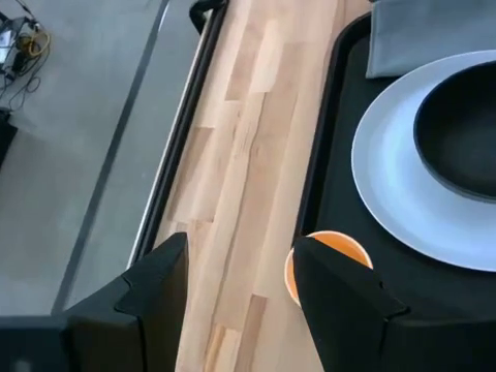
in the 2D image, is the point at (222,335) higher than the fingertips no
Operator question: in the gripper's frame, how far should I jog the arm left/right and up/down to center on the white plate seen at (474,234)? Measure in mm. right 278, then down 114
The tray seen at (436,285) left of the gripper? no
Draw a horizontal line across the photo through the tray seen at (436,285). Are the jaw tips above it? yes
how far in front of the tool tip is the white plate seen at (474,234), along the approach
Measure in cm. 22.8
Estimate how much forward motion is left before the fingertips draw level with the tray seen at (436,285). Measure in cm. 21.0
